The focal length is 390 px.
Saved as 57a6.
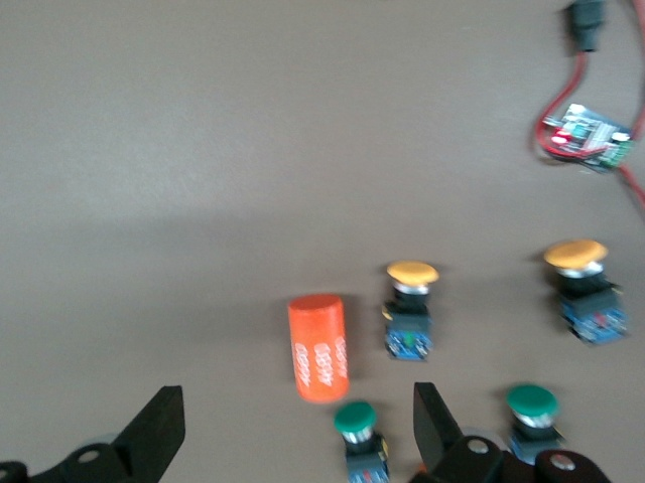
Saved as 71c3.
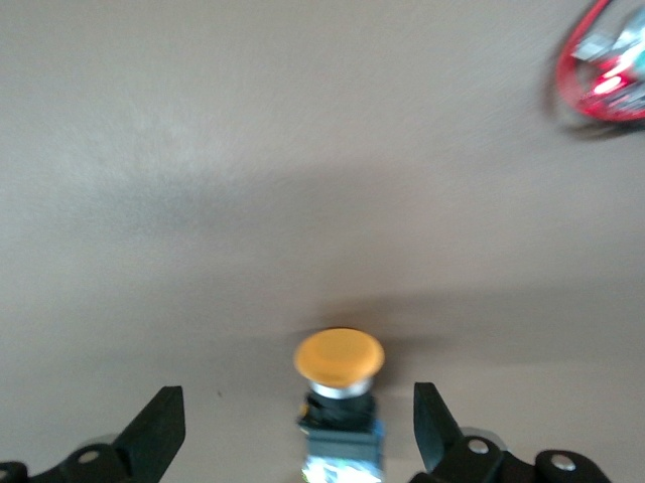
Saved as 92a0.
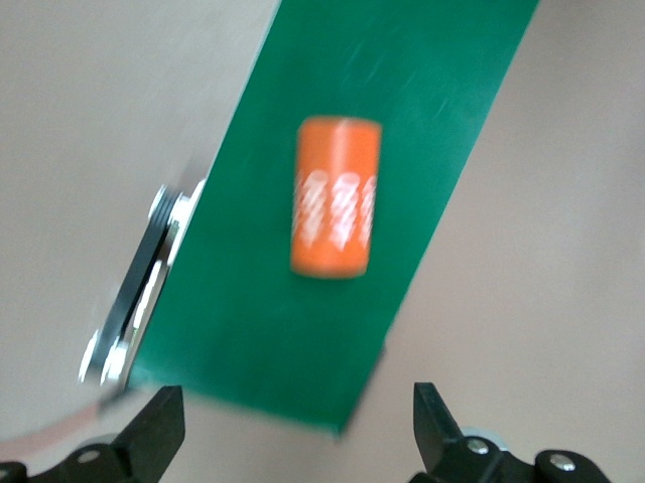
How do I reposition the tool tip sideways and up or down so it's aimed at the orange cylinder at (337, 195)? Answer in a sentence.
1.7 centimetres right and 8.6 centimetres up should do it.

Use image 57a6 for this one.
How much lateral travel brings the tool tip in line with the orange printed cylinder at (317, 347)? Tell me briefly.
Maybe 0.4 centimetres right.

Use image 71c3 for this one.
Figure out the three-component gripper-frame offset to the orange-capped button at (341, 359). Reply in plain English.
1.7 centimetres right, 1.0 centimetres up and 1.2 centimetres forward to reach the orange-capped button at (341, 359).

